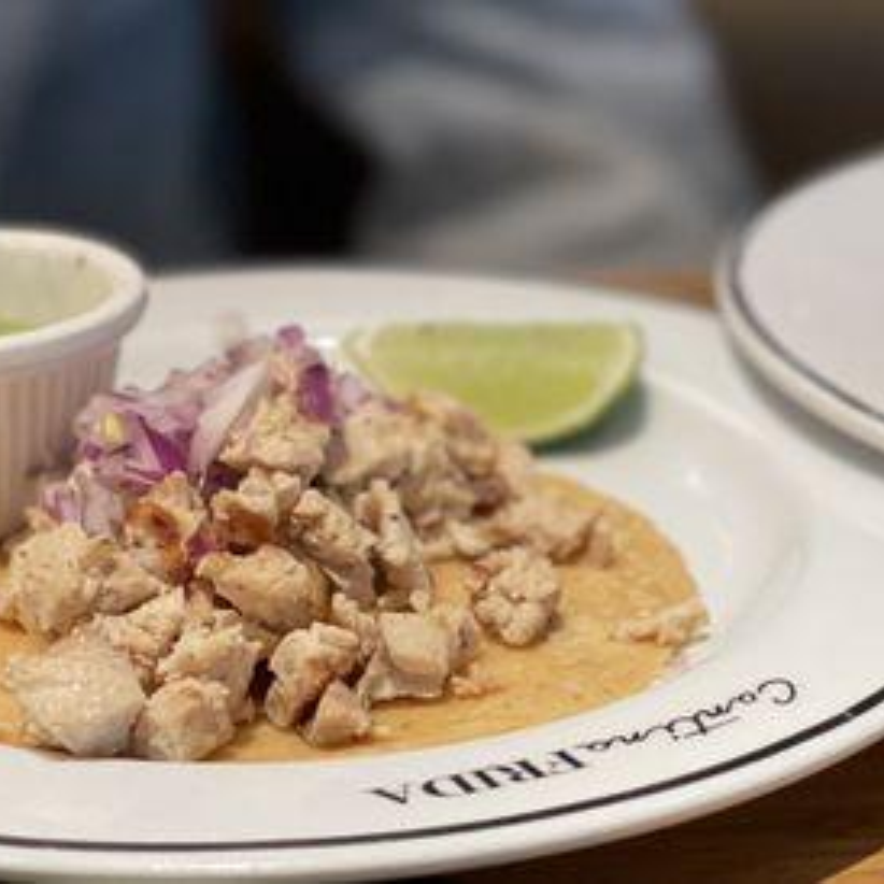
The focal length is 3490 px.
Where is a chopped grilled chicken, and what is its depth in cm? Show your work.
Location: (79, 695)
Endpoints: (8, 669), (140, 714)
Size in the image = √((140 - 8)² + (714 - 669)²) = 139 px
Real size ≈ 2.1 cm
Distance from the camera = focal length · real size / size in the image = 3490 · 2.1 / 139 = 52.7 cm
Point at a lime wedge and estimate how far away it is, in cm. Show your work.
Location: (508, 369)
Endpoints: (343, 350), (630, 379)
Size in the image = √((630 - 343)² + (379 - 350)²) = 288 px
Real size ≈ 5.5 cm
Distance from the camera = focal length · real size / size in the image = 3490 · 5.5 / 288 = 66.6 cm
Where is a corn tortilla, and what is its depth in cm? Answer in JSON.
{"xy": [524, 682], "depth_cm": 57.2}
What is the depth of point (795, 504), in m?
0.63
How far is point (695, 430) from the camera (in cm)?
66.8
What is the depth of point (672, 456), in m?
0.67
